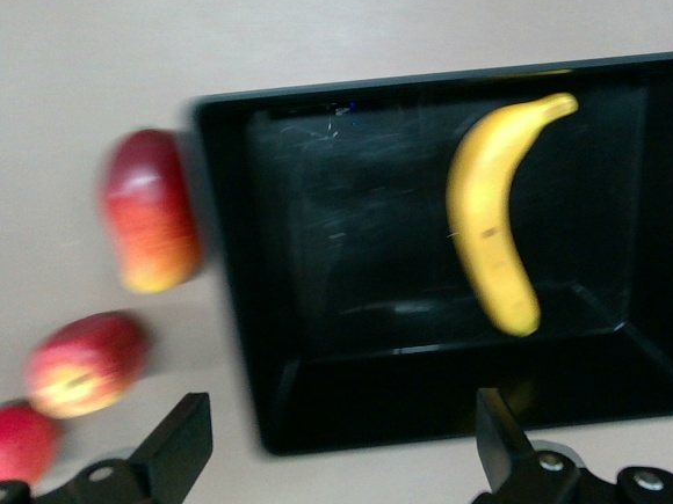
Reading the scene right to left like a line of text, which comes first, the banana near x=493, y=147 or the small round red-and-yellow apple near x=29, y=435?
the banana
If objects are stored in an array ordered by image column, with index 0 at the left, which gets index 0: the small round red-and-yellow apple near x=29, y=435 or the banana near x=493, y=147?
the small round red-and-yellow apple
